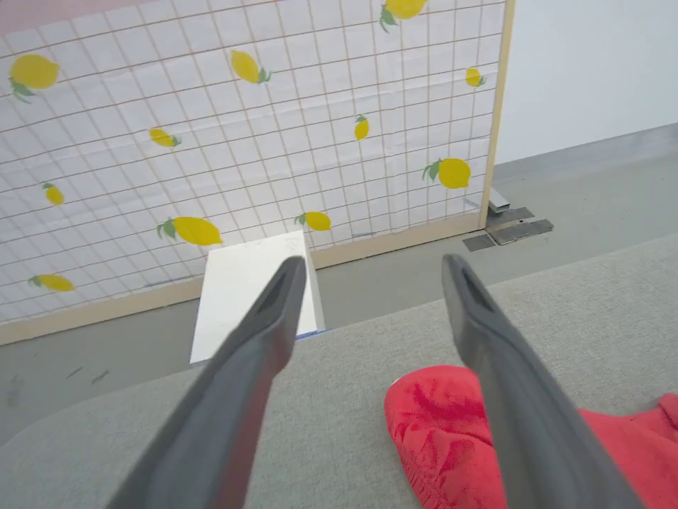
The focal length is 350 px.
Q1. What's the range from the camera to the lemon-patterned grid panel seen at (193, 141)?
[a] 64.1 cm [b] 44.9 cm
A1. [a] 64.1 cm

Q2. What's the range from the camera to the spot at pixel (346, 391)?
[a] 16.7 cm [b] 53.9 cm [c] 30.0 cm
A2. [c] 30.0 cm

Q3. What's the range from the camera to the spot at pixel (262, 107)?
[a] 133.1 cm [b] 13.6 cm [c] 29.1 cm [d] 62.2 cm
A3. [d] 62.2 cm

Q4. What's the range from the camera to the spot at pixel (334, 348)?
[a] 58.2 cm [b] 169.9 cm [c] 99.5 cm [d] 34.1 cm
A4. [d] 34.1 cm

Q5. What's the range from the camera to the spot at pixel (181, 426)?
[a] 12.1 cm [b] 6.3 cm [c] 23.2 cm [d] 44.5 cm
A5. [b] 6.3 cm

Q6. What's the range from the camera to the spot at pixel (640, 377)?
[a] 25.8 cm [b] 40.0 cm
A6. [a] 25.8 cm

